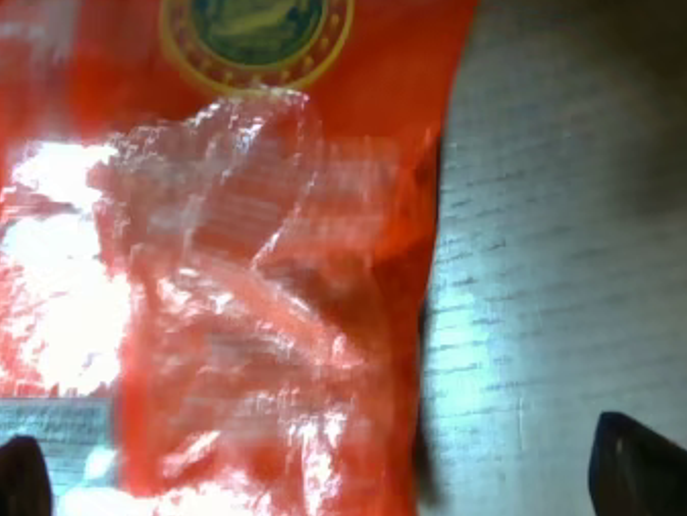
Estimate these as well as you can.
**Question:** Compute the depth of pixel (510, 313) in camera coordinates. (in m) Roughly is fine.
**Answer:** roughly 0.14 m

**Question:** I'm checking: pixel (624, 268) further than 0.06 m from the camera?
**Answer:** yep

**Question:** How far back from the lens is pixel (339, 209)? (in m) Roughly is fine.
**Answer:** roughly 0.12 m

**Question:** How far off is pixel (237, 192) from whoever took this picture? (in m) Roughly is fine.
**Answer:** roughly 0.11 m

